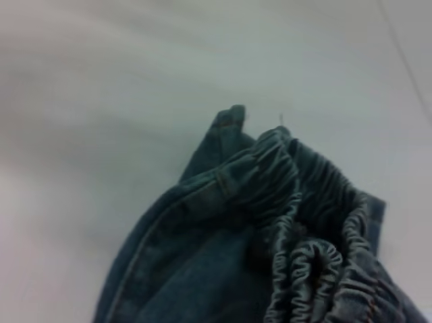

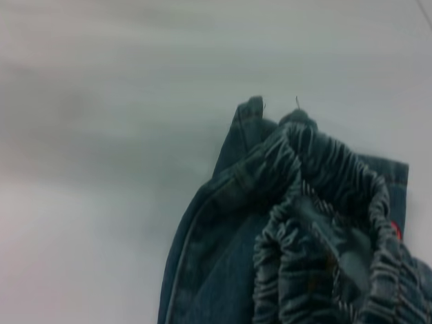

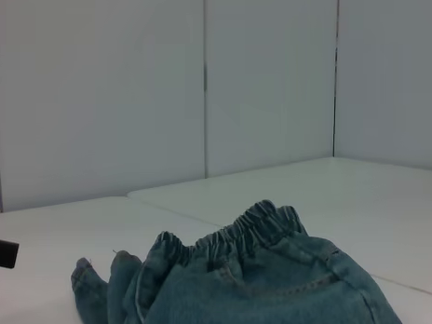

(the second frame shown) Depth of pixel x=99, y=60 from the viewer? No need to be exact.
The camera sees pixel x=99, y=60 at a depth of 35 cm.
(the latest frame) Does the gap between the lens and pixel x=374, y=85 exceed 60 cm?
Yes.
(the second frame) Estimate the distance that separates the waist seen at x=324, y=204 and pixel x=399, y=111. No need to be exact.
The waist seen at x=324, y=204 and pixel x=399, y=111 sit about 17 cm from each other.
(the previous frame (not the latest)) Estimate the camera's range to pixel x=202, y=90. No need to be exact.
The scene depth at pixel x=202, y=90 is 36 cm.
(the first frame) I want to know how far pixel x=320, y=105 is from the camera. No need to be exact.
The z-distance from the camera to pixel x=320, y=105 is 38 cm.
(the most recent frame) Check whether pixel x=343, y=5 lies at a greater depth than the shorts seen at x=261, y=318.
Yes.
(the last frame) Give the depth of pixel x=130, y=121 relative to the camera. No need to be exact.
Along the camera's viewing axis, pixel x=130, y=121 is 98 cm out.
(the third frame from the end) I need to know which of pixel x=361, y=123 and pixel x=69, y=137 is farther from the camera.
Between pixel x=361, y=123 and pixel x=69, y=137, the one lying at greater depth is pixel x=361, y=123.
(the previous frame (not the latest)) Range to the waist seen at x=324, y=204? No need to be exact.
The distance from the camera to the waist seen at x=324, y=204 is 28 cm.
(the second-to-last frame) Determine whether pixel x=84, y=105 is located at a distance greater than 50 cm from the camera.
No.
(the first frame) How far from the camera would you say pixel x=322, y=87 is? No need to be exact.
The distance between the lens and pixel x=322, y=87 is 40 cm.
